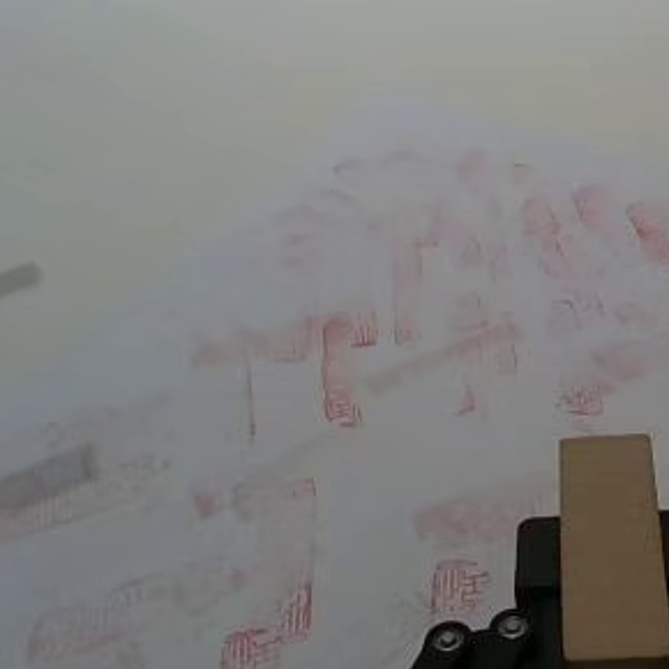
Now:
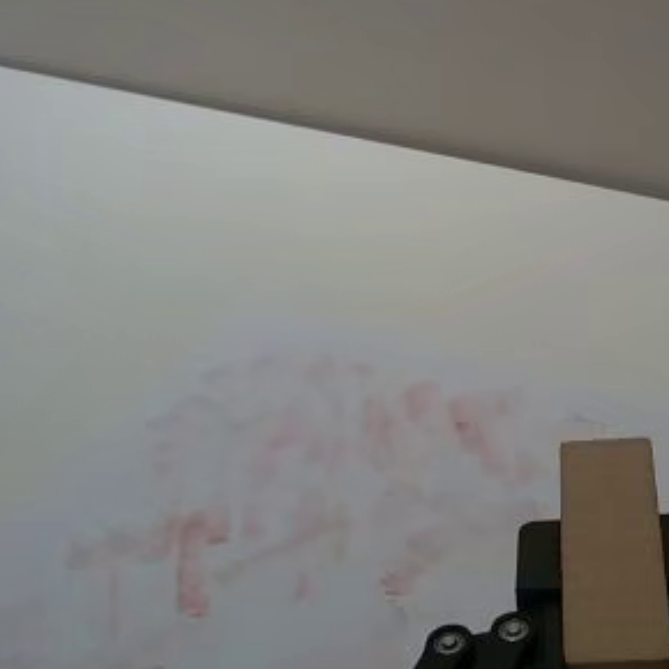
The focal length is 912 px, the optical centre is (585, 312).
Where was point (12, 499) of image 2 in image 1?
[128, 288]
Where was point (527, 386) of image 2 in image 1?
out of view
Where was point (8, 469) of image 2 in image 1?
[121, 256]
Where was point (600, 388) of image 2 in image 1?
out of view
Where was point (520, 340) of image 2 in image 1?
out of view
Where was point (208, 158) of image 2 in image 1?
out of view
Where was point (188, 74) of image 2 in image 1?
out of view
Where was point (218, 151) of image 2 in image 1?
out of view
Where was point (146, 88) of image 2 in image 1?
out of view
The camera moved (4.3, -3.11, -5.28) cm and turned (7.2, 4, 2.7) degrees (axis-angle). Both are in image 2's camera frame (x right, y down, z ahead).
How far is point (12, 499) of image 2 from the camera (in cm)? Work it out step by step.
Same point in image 1: (128, 288)
Lens distortion: too large to triangulate
Depth by eye: about 30.5 cm
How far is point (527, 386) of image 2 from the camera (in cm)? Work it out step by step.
Same point in image 1: out of view, so can't triangulate
Depth by eye: about 35.5 cm
